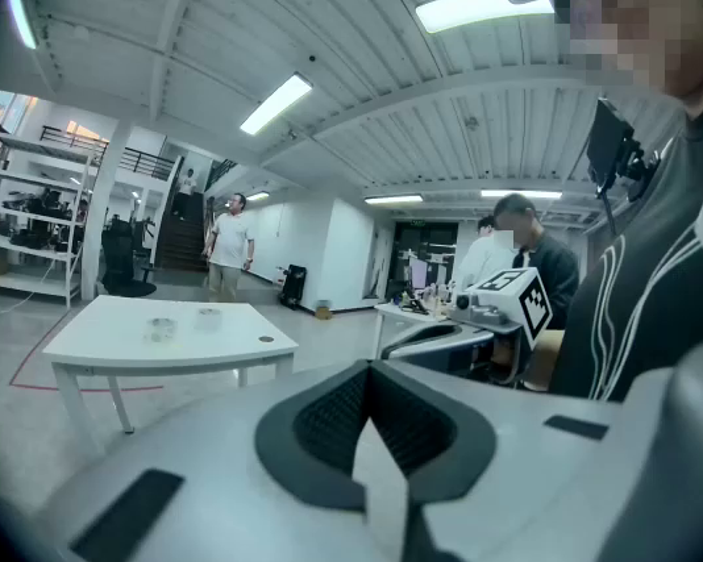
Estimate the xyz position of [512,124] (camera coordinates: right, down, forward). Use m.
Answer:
(1.545, -1.512, 1.215)

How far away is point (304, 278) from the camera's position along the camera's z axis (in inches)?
147.55

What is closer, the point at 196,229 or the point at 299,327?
the point at 299,327

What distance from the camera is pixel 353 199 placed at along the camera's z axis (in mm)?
3736

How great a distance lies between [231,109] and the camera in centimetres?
178.7

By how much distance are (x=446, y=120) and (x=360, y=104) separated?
35.79 inches

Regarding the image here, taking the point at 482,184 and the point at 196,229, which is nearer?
the point at 482,184

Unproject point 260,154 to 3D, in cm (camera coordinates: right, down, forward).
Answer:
(-167.4, -219.8, 299.6)

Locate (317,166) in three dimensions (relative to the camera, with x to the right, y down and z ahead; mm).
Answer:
(-619, -1983, 3130)

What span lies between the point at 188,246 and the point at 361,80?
230.12 inches

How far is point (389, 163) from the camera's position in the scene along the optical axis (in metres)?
2.68

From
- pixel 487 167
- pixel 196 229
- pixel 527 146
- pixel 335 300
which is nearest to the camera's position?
pixel 527 146

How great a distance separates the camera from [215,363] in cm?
52.2

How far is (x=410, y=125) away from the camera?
1.73m

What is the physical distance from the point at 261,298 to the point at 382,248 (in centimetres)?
289.7

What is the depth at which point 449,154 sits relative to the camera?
81.44 inches

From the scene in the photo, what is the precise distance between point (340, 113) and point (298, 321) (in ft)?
9.58

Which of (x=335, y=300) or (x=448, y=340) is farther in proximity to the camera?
(x=335, y=300)

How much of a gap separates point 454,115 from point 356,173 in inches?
80.41

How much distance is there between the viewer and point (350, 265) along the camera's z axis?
13.143 feet

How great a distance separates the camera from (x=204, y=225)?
199.12 inches

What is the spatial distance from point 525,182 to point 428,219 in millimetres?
2252

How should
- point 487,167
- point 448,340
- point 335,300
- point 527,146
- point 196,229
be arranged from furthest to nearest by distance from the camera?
point 196,229, point 335,300, point 487,167, point 527,146, point 448,340
